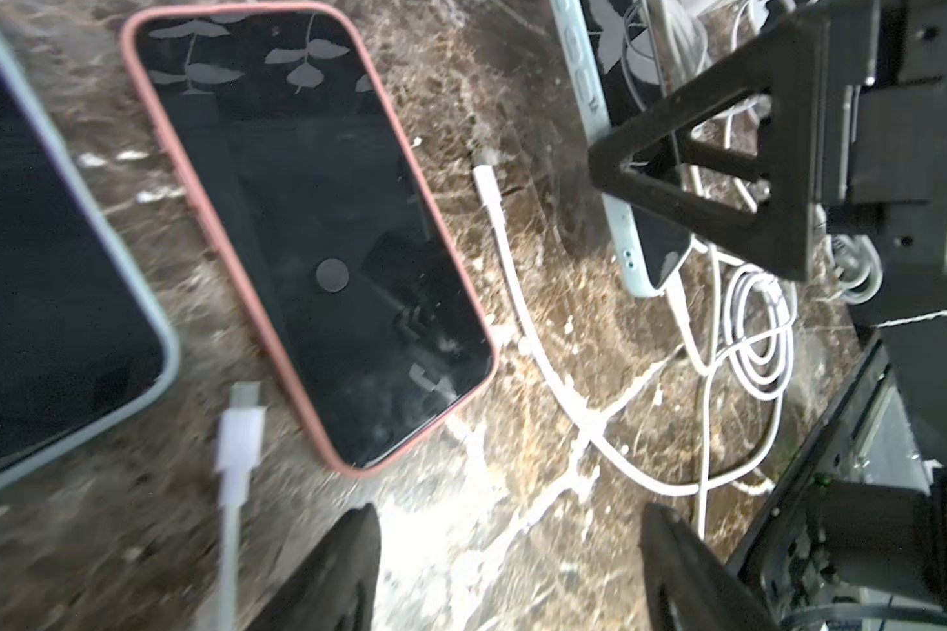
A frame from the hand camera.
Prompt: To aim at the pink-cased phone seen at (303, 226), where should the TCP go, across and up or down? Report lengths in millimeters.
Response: left 69, up 37

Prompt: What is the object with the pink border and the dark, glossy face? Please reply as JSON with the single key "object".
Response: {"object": "phone"}

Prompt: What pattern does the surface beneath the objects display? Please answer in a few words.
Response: Brown marbling with pale veins

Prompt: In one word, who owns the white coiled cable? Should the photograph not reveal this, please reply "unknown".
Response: Unknown

